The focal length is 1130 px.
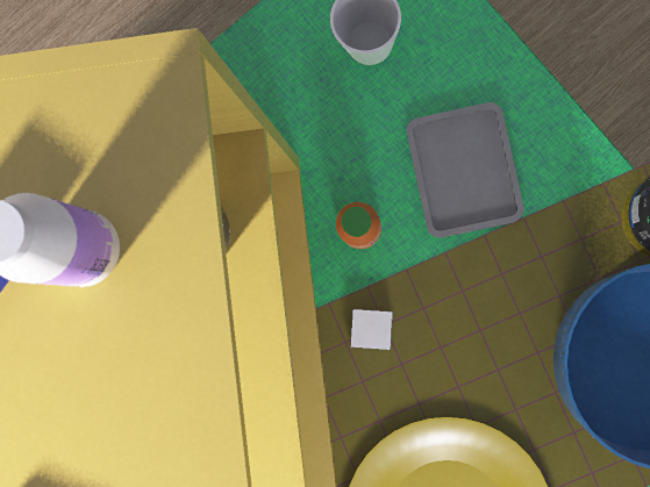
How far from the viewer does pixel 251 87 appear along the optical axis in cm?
125.1

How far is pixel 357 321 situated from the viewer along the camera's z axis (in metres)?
1.194

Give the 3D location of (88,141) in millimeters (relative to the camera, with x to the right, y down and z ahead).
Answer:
(-141, -61, 672)

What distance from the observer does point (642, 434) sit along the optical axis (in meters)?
1.189

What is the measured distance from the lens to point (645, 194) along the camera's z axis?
1.088m

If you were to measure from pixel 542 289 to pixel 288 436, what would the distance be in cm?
39.9

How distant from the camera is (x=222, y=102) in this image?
0.824 metres

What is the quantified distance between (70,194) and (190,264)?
0.084m

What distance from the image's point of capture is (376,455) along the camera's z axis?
1196 millimetres

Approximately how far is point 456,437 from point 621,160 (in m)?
0.345

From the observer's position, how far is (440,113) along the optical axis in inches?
47.97

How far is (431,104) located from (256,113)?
372 mm

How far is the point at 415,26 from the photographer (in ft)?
4.069

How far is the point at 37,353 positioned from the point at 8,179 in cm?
10.6

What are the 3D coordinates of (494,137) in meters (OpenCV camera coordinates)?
(0.184, -0.115, 1.221)

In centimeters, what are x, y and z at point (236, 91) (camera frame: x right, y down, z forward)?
(-6.3, -10.9, 80.7)

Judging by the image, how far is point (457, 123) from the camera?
1226 mm
